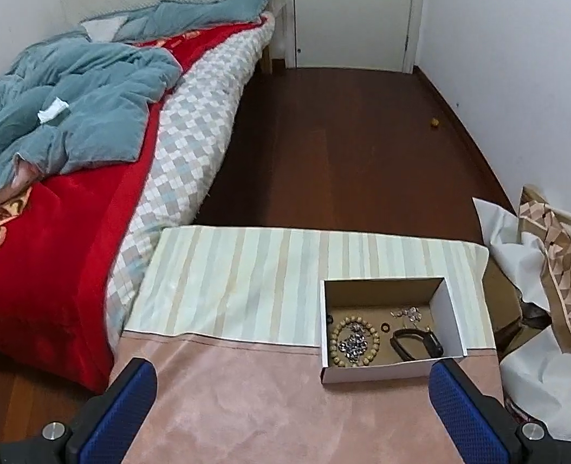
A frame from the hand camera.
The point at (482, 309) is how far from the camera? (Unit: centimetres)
46.2 centimetres from the camera.
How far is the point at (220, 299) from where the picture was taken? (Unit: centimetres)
It's about 49.7 centimetres away.
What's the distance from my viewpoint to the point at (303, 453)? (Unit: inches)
It's roughly 13.5 inches from the lens.
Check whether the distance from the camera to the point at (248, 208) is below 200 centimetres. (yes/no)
yes
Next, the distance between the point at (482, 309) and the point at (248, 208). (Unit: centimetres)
They're about 95.7 centimetres apart.
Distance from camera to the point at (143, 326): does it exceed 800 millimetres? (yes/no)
no
